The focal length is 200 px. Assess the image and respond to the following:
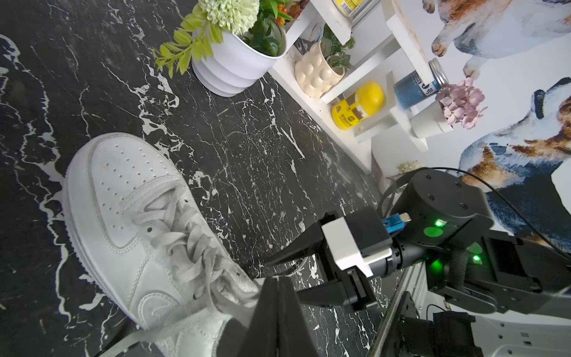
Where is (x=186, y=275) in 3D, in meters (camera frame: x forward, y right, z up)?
(0.140, -0.065, -0.067)

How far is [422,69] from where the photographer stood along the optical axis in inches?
14.63

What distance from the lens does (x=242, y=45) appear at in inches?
9.43

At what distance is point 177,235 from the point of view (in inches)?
6.17

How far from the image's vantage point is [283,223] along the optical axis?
340mm

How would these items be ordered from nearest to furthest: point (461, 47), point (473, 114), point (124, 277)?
point (124, 277), point (473, 114), point (461, 47)

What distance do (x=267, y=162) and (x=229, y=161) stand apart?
3.00 inches

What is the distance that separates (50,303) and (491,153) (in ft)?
2.717

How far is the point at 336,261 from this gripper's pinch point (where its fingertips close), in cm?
8.2

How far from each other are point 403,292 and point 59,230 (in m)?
0.663

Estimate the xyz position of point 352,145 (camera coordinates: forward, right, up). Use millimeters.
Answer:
(571, 211, 78)

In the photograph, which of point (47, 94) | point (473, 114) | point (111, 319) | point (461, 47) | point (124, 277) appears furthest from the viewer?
point (461, 47)

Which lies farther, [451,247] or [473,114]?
[473,114]

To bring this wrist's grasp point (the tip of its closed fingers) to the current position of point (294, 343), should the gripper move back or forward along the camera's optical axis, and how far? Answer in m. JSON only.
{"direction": "back", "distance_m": 0.037}

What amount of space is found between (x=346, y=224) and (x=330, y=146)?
1.211 ft

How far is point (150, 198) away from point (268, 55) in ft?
0.756

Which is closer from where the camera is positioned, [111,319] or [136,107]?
[111,319]

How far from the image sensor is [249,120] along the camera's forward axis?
0.365 meters

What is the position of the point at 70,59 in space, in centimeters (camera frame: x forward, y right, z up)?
(22.3, -23.5, 12.1)

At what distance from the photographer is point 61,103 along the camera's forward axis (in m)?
0.206

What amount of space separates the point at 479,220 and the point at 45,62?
1.519ft

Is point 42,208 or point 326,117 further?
point 326,117

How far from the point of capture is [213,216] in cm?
26.9

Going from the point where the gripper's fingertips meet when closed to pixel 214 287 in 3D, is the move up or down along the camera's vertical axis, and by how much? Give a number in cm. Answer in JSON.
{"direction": "down", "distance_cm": 2.7}

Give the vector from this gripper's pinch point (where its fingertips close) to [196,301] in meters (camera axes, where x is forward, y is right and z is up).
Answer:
(0.049, -0.060, -0.036)

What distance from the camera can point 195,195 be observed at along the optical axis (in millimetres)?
263

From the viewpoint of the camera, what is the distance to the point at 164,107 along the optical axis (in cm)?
27.4
